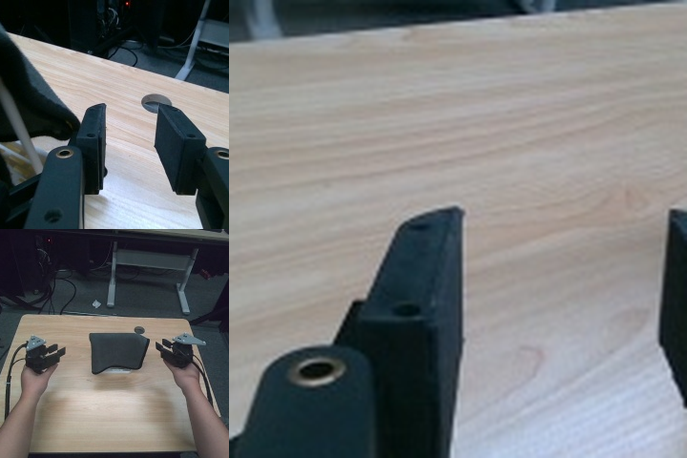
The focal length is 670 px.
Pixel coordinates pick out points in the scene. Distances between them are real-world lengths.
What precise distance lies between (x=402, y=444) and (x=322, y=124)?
0.27 m

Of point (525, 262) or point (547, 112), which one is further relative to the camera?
point (547, 112)

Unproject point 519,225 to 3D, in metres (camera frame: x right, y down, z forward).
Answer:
(0.027, -0.001, 0.292)

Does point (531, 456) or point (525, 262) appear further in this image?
point (525, 262)

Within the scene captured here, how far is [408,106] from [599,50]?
0.14 meters

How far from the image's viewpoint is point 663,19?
46.4 cm

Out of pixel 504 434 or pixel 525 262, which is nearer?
pixel 504 434

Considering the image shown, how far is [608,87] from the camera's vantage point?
0.39 meters

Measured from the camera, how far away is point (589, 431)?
0.22 m

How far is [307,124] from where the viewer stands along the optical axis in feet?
1.07

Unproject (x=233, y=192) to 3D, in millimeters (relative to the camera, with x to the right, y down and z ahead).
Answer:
(-94, -15, 286)

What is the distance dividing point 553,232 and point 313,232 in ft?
0.33

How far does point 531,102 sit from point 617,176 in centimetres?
6.9

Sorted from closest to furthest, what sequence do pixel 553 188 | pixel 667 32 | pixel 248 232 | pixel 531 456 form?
pixel 531 456
pixel 248 232
pixel 553 188
pixel 667 32

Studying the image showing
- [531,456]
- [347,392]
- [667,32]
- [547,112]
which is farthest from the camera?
[667,32]

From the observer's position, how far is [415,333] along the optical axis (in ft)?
0.24

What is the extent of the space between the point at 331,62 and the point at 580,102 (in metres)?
0.14

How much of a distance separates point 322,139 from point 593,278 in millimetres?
142

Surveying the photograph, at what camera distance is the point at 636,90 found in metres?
0.39

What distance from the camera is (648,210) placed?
12.15 inches

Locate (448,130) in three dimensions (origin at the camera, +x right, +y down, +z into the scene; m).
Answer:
(-0.004, -0.049, 0.336)

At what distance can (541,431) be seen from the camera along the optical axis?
220 millimetres

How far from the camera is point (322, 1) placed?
1.75 meters
